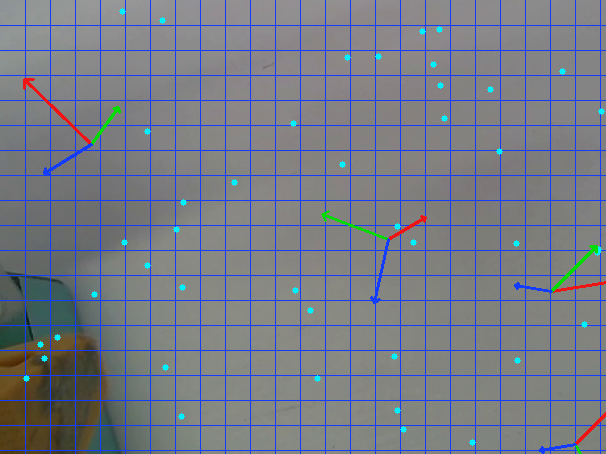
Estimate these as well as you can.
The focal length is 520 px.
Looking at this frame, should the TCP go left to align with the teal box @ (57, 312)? Yes.
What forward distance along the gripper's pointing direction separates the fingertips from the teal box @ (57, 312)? 13.7 cm.
